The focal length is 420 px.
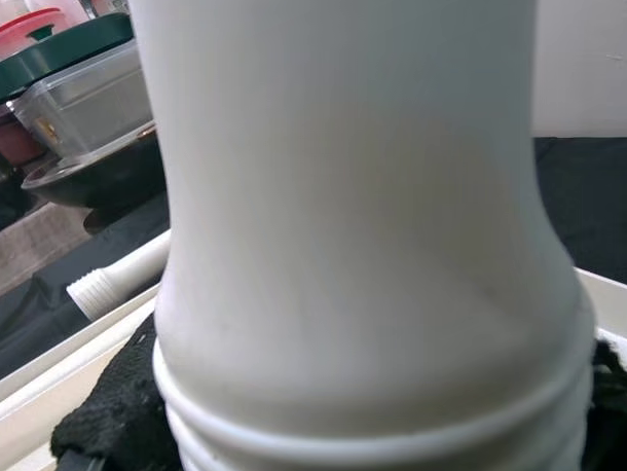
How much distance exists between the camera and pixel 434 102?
0.061 m

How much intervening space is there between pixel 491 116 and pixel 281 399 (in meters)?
0.055

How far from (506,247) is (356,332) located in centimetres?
3.2

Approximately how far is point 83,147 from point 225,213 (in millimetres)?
793

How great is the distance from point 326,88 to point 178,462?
0.062 m

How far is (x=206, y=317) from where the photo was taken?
69 millimetres

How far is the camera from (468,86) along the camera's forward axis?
6.3 centimetres

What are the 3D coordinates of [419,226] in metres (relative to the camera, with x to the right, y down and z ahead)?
(0.017, -0.001, 0.066)

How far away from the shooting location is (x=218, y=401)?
0.065 meters

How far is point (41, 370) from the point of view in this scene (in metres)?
0.329

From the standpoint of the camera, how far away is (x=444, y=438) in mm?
61

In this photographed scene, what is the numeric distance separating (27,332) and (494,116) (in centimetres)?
53.4

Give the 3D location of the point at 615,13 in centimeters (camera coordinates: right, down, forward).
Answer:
(24.5, -18.0, 34.3)

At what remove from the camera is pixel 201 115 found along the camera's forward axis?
64mm

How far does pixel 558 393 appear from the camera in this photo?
0.067 metres

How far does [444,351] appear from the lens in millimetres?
64

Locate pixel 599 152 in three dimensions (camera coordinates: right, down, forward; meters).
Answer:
(0.232, -0.067, 0.340)
